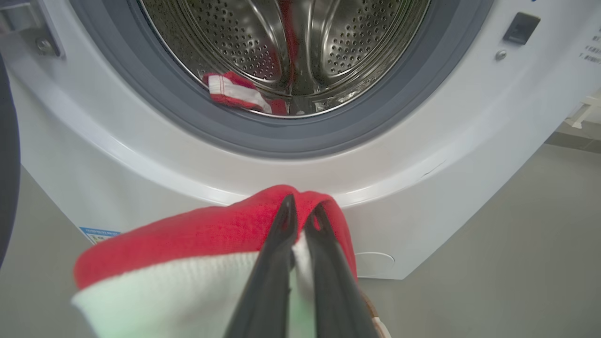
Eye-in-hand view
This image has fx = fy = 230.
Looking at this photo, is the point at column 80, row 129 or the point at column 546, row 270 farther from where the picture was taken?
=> point at column 546, row 270
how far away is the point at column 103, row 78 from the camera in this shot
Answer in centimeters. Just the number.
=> 21.0
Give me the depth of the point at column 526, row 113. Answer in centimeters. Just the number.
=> 21.5
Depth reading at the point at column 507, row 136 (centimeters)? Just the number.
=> 23.3
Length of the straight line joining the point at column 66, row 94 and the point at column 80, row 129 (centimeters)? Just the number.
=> 3.6
